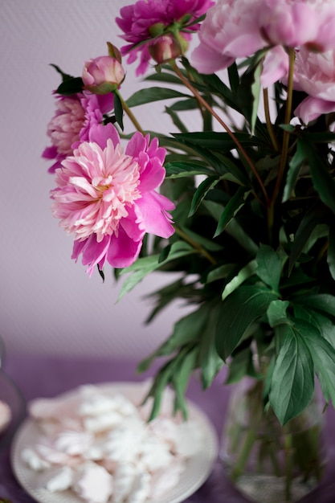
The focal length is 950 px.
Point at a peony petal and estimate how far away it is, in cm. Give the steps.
Pixel: (156, 214)
Edges: (148, 193), (165, 237)
Size in the image = sqrt((165 - 148)^2 + (237 - 193)^2) = 47 px
Actual size: about 4.3 cm
Distance = focal length * actual size / size in the image = 950 * 4.3 / 47 = 86.9 cm
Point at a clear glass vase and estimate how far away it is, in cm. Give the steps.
Pixel: (271, 447)
Edges: (232, 390), (306, 493)
Size in the image = sqrt((306 - 232)^2 + (493 - 390)^2) = 127 px
Actual size: about 15.7 cm
Distance = focal length * actual size / size in the image = 950 * 15.7 / 127 = 117.4 cm
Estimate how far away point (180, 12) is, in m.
0.941
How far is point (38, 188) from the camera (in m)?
1.491
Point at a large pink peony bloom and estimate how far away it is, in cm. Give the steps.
Pixel: (112, 198)
Edges: (101, 267), (112, 125)
Size in the image = sqrt((112 - 101)^2 + (267 - 125)^2) = 142 px
Actual size: about 12.8 cm
Distance = focal length * actual size / size in the image = 950 * 12.8 / 142 = 85.6 cm
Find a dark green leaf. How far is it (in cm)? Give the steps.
Pixel: (292, 378)
Edges: (285, 423), (296, 329)
Size in the image = sqrt((296 - 285)^2 + (423 - 329)^2) = 95 px
Actual size: about 9.1 cm
Distance = focal length * actual size / size in the image = 950 * 9.1 / 95 = 91.0 cm
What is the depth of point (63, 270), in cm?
157.0
